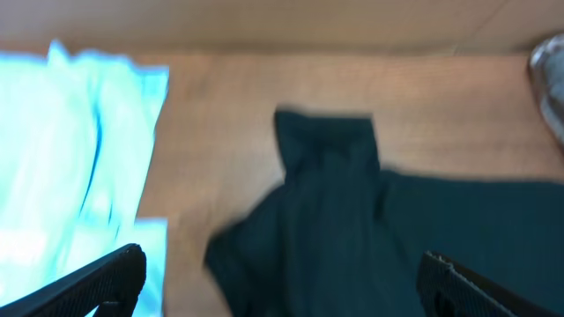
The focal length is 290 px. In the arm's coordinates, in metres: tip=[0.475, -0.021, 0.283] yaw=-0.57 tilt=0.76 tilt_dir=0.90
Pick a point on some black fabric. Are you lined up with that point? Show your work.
Black fabric: pixel (318, 258)
Where the gripper would land, going straight down: (262, 250)
Offset right in the image ≈ 0.071 m
Offset up in the image ≈ -0.010 m
Image right, in the arm's axes = (cos(yaw), sin(yaw)) = (cos(-0.57), sin(-0.57)) = (0.842, -0.540)
Image up, in the arm's axes = (-sin(yaw), cos(yaw)) = (0.540, 0.842)
Move = offset right × image right + offset up × image up = 0.071 × (0.842, -0.540) + (-0.010) × (0.540, 0.842) = (0.054, -0.047) m
Target = tip + move = (0.475, -0.021) + (0.054, -0.047) = (0.529, -0.068) m
Distance to move = √(0.054² + (-0.047)²) = 0.072 m
Lined up (within 0.02 m)? 0.072 ≥ 0.02, so no
